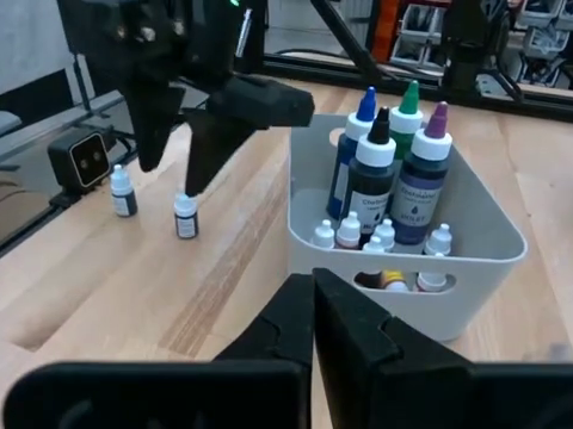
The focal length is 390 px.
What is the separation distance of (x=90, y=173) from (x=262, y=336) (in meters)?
0.362

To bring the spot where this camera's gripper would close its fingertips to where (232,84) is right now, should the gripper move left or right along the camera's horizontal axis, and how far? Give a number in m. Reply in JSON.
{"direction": "left", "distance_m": 0.038}

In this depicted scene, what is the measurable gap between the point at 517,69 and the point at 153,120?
2073 millimetres

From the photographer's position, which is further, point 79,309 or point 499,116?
point 499,116

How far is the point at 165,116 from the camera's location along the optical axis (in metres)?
0.301

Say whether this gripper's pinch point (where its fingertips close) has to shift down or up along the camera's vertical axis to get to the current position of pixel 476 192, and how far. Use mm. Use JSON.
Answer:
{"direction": "up", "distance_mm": 35}

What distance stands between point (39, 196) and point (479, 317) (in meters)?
0.675

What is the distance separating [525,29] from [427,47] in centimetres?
42.2

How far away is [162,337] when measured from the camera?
249 millimetres

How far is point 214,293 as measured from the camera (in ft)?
0.927

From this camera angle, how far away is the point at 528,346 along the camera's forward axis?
0.263 meters

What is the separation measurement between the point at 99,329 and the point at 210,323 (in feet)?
0.236

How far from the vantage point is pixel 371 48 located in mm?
2356

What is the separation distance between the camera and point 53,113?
7.446 ft

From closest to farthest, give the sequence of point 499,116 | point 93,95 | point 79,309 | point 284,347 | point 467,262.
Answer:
point 284,347
point 467,262
point 79,309
point 499,116
point 93,95

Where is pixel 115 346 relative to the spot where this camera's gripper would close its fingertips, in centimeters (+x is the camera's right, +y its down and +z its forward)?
(-11.5, 6.4, 13.1)

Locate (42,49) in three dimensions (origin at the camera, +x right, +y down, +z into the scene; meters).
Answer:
(-1.338, -0.905, 2.070)

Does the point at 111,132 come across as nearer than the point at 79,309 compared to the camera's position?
No

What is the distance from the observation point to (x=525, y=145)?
527 millimetres

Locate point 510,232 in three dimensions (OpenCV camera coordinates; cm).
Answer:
(13.3, 1.1, 23.4)

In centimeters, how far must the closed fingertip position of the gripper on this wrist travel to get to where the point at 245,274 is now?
19.7

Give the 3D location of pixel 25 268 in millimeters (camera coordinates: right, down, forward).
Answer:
(-199, 41, 287)

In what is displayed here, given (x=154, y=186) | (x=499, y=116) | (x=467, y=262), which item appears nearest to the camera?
(x=467, y=262)

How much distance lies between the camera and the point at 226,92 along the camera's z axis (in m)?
0.219

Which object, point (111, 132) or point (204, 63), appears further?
point (111, 132)

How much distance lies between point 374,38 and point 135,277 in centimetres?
239.9

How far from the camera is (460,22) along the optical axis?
22.44 inches
